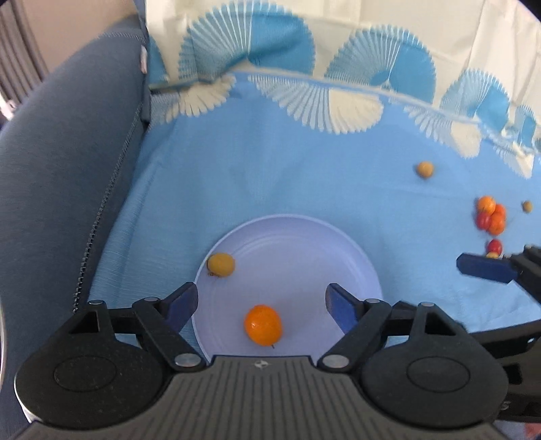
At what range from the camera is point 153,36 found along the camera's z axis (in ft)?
1.043

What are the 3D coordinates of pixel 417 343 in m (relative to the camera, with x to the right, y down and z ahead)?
(0.047, 0.036, 0.061)

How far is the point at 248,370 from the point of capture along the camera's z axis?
5.7 cm

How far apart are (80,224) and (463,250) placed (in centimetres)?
50.7

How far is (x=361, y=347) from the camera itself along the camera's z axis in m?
0.065

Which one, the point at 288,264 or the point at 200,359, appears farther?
the point at 288,264

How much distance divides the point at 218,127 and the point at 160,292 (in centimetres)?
25.7

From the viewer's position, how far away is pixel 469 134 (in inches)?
16.14

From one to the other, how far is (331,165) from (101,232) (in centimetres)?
32.1

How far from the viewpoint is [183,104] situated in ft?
1.271

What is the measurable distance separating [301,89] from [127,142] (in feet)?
1.013

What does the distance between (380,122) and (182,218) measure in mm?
378

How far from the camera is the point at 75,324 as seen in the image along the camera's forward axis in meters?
0.070

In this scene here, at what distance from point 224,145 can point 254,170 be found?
0.063 m

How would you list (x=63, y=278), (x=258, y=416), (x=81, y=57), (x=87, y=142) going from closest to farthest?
1. (x=258, y=416)
2. (x=63, y=278)
3. (x=87, y=142)
4. (x=81, y=57)

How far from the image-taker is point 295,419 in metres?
0.041

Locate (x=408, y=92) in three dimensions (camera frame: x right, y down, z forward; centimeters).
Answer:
(31.8, -29.5, 42.9)

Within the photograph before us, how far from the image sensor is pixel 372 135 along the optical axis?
15.08 inches

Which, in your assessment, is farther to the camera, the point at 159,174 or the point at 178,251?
the point at 159,174

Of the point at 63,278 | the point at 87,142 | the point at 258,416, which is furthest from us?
the point at 87,142

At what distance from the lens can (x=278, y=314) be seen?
246mm

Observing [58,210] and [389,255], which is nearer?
[58,210]

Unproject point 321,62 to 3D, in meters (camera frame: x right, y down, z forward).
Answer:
(0.107, -0.311, 0.395)
